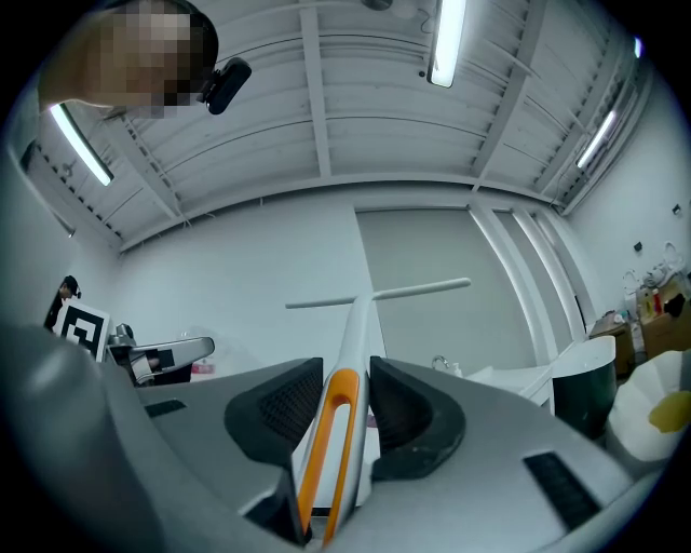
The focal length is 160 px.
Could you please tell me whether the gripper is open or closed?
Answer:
The gripper is closed around a white and orange object.
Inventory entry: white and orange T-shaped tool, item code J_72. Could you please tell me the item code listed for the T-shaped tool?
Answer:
The item code listed is J_72.
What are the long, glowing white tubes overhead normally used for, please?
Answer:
Lighting the room
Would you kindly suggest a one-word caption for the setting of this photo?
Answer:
Indoors
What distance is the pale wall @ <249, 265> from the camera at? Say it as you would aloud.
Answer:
One hundred nineteen centimetres
